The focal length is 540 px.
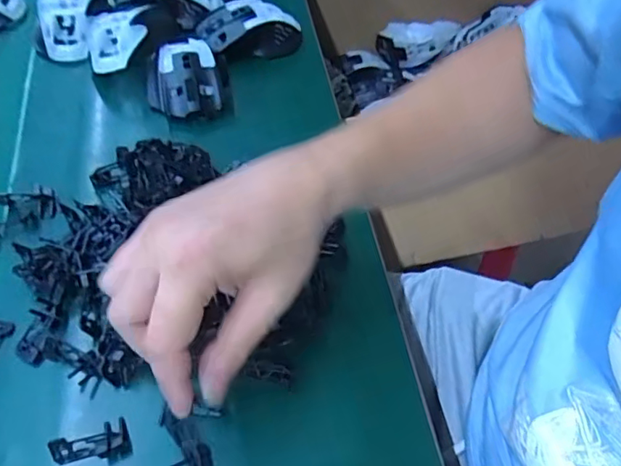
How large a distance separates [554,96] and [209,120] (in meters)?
0.32

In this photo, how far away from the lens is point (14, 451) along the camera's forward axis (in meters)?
0.35

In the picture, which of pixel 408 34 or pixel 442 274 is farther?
pixel 408 34

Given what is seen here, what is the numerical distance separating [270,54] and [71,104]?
21.1 centimetres

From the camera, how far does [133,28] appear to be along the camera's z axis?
1.772ft

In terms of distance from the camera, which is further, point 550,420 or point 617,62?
point 550,420

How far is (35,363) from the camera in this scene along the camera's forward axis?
0.38m

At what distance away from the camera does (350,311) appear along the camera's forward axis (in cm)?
41.7

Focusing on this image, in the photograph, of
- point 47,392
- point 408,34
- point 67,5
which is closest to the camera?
point 47,392

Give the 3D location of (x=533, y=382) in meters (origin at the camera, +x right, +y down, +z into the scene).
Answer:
(0.150, 0.100, 0.342)

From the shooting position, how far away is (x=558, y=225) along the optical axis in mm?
622

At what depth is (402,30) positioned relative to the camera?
88.3cm

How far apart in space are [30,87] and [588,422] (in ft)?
1.92

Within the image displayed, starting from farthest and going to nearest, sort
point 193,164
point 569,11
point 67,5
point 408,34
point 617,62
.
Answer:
point 408,34, point 67,5, point 193,164, point 569,11, point 617,62

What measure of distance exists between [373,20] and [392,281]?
0.62 meters

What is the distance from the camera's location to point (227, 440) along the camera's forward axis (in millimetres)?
352

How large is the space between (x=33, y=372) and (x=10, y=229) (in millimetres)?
134

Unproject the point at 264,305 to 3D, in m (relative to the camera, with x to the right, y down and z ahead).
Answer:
(-0.024, 0.040, 0.287)

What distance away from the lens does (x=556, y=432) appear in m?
0.32

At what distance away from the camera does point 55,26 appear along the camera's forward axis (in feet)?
1.93

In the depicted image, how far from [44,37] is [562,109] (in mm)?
515

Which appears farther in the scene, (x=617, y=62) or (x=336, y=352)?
(x=336, y=352)

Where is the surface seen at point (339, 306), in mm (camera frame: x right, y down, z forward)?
(24, 58, 411)
